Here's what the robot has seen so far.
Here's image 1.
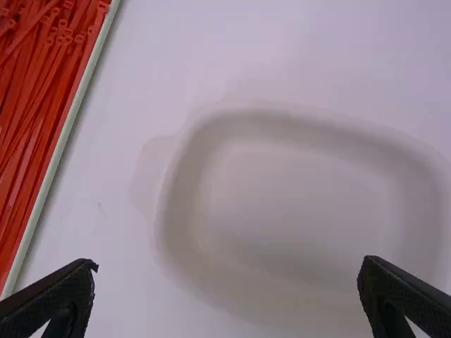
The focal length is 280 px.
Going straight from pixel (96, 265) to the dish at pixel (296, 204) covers 180 mm.
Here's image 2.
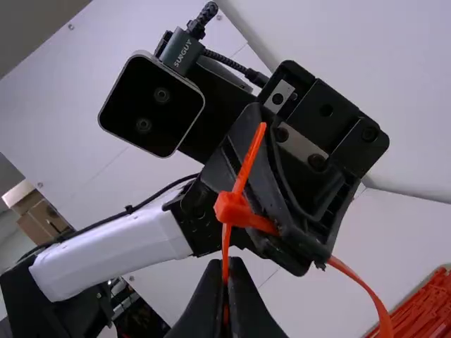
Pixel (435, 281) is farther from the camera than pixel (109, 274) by 196 mm.
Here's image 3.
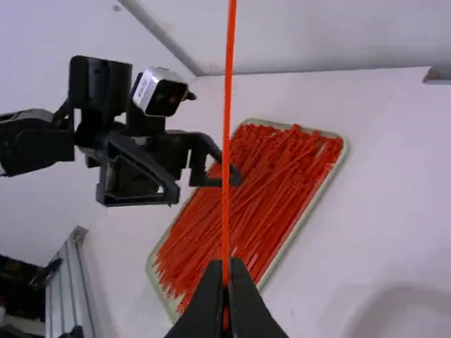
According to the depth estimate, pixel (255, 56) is 650 mm from the camera.
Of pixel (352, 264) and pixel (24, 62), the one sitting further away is pixel (24, 62).
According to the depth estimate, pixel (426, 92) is 357 mm from the camera.
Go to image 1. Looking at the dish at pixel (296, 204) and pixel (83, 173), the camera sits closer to the dish at pixel (296, 204).
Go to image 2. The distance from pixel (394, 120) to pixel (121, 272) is 608 mm.
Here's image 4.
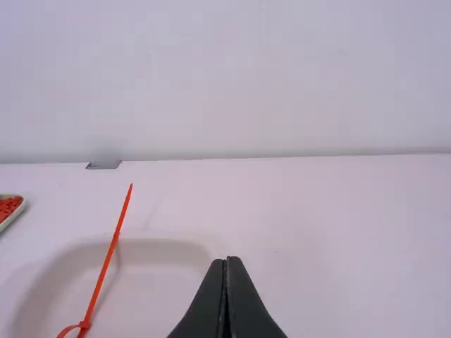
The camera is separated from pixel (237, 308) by 61 mm.
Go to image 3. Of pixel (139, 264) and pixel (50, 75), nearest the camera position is pixel (139, 264).
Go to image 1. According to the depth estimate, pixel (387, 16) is 238 mm from the camera.
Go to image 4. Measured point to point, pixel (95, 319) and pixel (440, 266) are 400 mm apart.
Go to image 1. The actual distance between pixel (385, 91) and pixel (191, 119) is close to 161 mm.
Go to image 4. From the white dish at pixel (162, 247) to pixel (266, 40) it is 396 mm.
